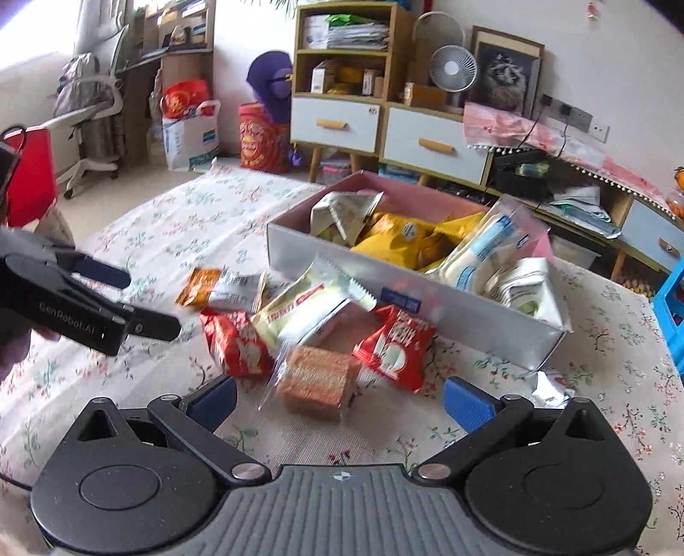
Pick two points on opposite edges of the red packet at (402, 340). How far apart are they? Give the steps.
Actual size ~ 4.1 cm
Endpoints: (384, 374), (415, 317)
Size in pixels = sqrt((415 - 384)**2 + (374 - 317)**2) = 65 px
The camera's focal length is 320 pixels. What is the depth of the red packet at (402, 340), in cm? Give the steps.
Distance from the camera = focal length * actual size / size in pixels = 320 * 4.1 / 65 = 20.2 cm
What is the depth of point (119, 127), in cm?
150.2
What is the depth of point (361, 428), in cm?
17.3
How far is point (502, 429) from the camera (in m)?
0.069
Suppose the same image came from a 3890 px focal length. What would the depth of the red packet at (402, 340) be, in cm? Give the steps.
Distance from the camera = focal length * actual size / size in pixels = 3890 * 4.1 / 65 = 245.4 cm
